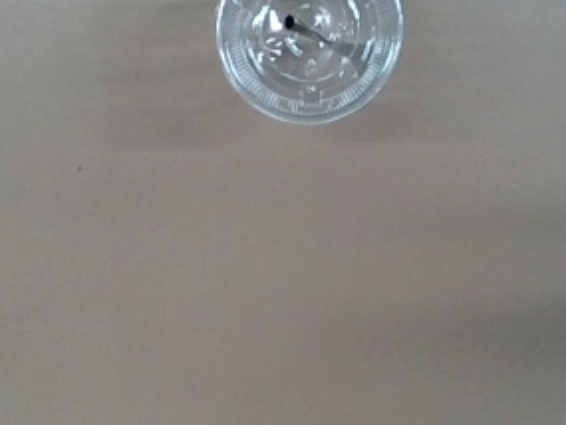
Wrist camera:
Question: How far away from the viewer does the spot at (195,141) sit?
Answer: about 56.3 cm

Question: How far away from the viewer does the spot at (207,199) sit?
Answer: about 57.3 cm

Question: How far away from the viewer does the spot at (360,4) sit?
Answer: about 41.3 cm

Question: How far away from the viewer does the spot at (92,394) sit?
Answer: about 60.2 cm

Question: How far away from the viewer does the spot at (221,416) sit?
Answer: about 61.2 cm

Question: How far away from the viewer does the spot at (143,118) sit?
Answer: about 55.6 cm

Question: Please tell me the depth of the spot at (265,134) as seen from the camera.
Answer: about 56.5 cm

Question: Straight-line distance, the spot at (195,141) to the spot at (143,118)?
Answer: about 4.1 cm

